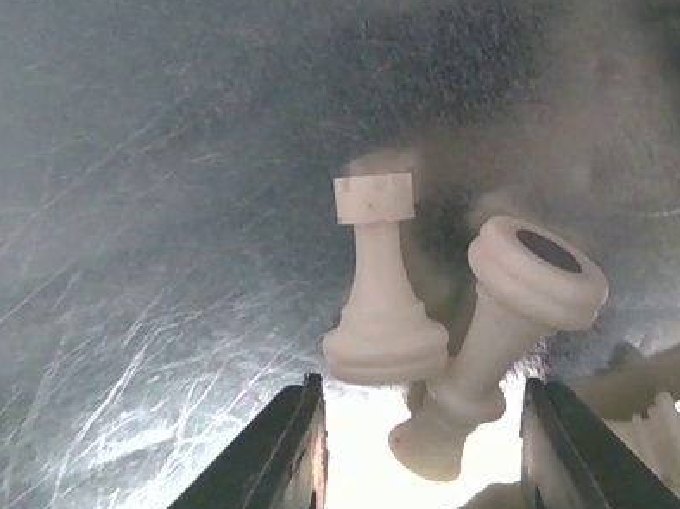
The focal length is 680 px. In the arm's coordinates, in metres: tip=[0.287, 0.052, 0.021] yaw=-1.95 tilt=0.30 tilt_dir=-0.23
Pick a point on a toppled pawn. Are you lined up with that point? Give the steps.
Toppled pawn: pixel (539, 287)
Going straight down, the gripper lands at: (425, 396)
Gap right in the image ≈ 0.015 m
Gap up in the image ≈ 0.021 m
Image right, in the arm's axes = (cos(yaw), sin(yaw)) = (cos(-1.95), sin(-1.95)) = (-0.370, -0.929)
Image up, in the arm's axes = (-sin(yaw), cos(yaw)) = (0.929, -0.370)
Move = gap right · image right + gap up · image up = 0.015 · (-0.370, -0.929) + 0.021 · (0.929, -0.370) = (0.014, -0.022) m
Goal = tip + move = (0.287, 0.052) + (0.014, -0.022) = (0.301, 0.030) m
Length of the move = √(0.014² + (-0.022)²) = 0.026 m
Lined up (within 0.02 m)? 0.026 ≥ 0.02, so no
